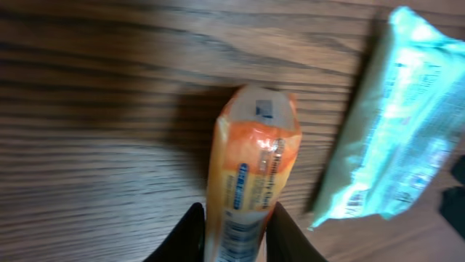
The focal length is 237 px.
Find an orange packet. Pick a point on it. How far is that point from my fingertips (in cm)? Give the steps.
Where the fingertips would meet: pixel (231, 215), depth ≈ 9.5 cm
Orange packet: pixel (250, 160), depth ≈ 6.6 cm
Ahead = object depth - fingertip depth = 6.6 - 9.5 = -2.9 cm
Right of the fingertips ≈ 0.6 cm
Down from the fingertips ≈ -2.6 cm
Distance = √(ahead² + right² + down²) = √((-2.9)² + 0.6² + (-2.6)²) = 3.9 cm
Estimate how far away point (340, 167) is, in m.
0.139
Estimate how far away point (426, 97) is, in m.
0.120
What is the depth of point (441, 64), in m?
0.111
